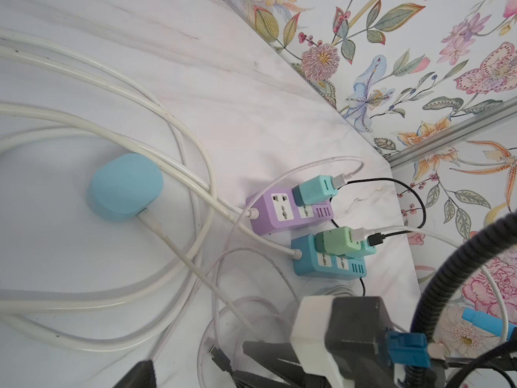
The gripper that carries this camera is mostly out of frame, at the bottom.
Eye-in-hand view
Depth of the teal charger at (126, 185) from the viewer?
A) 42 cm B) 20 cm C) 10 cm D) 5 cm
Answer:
B
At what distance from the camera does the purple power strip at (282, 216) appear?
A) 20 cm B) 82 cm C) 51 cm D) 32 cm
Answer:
D
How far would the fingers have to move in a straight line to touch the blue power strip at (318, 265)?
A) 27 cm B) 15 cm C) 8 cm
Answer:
A
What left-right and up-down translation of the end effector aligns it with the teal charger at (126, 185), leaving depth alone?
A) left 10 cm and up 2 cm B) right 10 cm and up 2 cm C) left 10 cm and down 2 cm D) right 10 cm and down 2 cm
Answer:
A
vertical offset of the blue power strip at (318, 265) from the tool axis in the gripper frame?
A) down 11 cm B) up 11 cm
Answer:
A
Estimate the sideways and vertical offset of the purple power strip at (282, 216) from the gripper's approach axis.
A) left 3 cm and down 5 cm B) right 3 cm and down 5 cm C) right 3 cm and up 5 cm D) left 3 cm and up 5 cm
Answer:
B
